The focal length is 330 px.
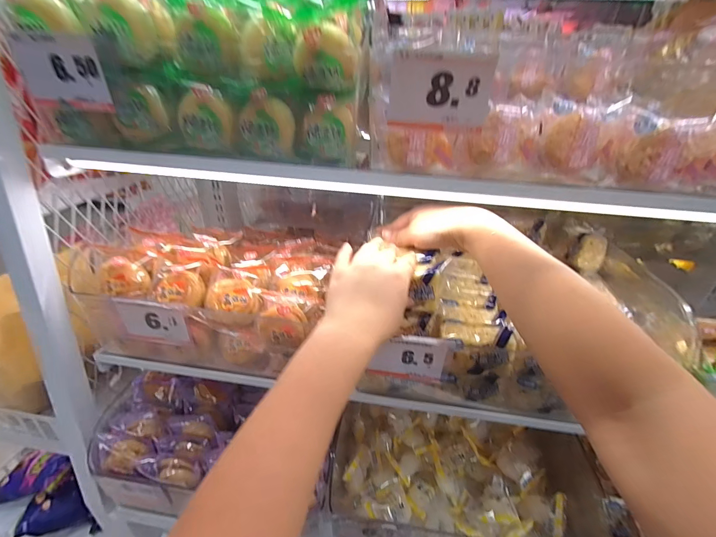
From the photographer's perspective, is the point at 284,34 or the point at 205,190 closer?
the point at 284,34

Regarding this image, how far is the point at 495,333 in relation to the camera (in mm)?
344

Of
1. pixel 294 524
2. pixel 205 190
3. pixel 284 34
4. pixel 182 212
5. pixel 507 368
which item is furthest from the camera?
pixel 182 212

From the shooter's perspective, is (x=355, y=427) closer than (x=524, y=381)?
No

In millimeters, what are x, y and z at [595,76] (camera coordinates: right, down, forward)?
(277, -224, 386)

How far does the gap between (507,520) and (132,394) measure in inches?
21.99

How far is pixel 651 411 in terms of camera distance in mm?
202

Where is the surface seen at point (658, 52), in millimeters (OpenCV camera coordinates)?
(378, -271, 416)

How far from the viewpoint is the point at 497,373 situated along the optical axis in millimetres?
352

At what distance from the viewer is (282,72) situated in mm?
295

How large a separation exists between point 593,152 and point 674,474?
0.765 feet

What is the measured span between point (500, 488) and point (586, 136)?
0.50m

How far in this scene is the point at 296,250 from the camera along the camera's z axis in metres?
0.47

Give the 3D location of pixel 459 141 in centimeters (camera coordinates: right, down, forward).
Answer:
(8.9, -11.2, 29.3)

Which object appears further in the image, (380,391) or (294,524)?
(380,391)

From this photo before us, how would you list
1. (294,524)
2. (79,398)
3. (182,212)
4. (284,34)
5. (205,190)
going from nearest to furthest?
(294,524) < (284,34) < (79,398) < (205,190) < (182,212)

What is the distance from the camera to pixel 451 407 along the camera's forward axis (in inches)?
14.99

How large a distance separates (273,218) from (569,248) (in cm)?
63.3

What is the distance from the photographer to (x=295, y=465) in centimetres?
21.7

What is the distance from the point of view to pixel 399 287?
0.980ft

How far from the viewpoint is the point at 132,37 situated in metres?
0.28

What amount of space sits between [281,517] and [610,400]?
8.90 inches

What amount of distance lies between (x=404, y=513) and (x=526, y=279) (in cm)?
40.7
